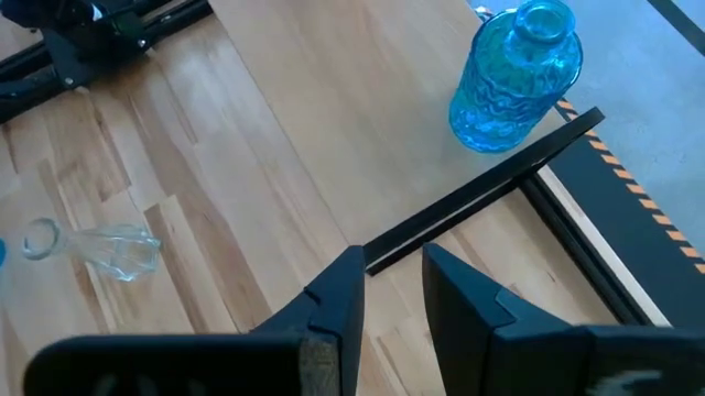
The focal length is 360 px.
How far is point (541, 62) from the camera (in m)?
0.19
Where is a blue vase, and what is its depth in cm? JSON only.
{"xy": [524, 59], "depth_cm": 19.1}
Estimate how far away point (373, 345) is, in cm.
38.9
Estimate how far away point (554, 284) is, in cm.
39.1
